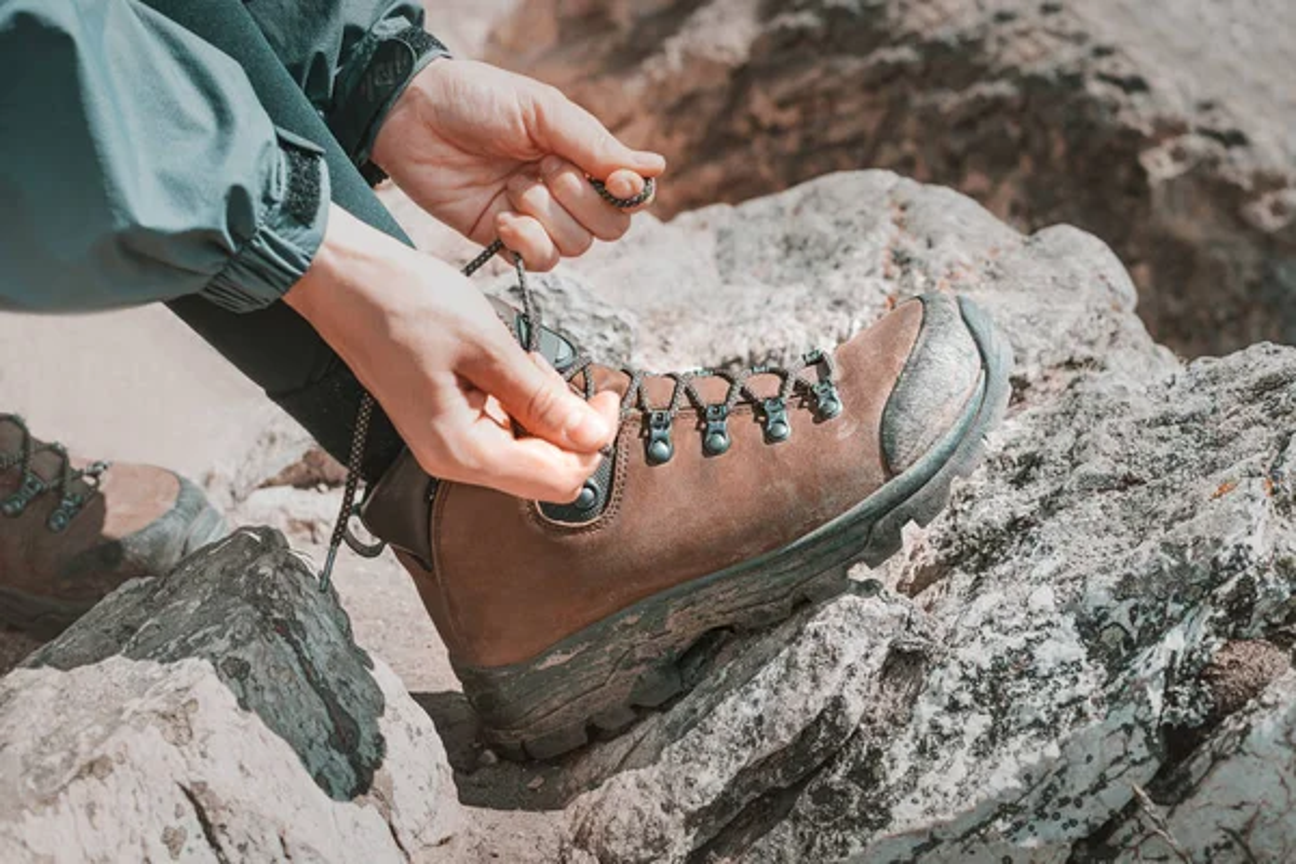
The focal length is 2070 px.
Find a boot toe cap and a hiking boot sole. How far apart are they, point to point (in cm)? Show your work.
Boot toe cap: at (932, 383), depth: about 97.5 cm
Hiking boot sole: at (726, 597), depth: about 98.5 cm
Gap in the image plane: about 14.0 cm
Depth gap = 98.5 - 97.5 = 1.0 cm
Total distance = sqrt(gap in the image plane^2 + depth gap^2) = sqrt(14.0^2 + 1.0^2) = 14.0 cm
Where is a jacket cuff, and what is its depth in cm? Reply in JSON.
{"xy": [279, 232], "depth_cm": 83.9}
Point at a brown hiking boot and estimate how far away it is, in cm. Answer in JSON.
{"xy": [694, 515], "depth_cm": 97.2}
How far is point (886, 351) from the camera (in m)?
0.99
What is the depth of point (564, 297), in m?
1.25
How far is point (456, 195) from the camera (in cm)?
106.2
